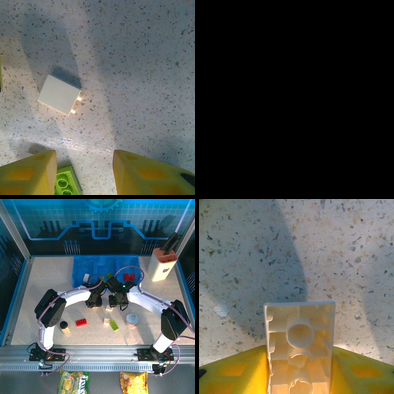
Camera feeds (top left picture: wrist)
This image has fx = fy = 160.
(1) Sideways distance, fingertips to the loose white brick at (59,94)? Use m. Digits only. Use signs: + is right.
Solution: -0.026
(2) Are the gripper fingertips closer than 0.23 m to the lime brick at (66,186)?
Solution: yes
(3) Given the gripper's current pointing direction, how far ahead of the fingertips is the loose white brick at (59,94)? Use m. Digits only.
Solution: 0.083
